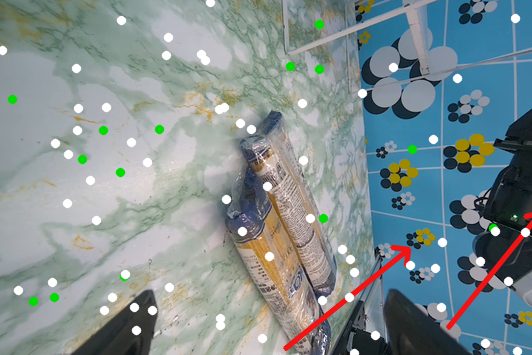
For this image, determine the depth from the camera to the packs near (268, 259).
Approximately 23.3 centimetres.
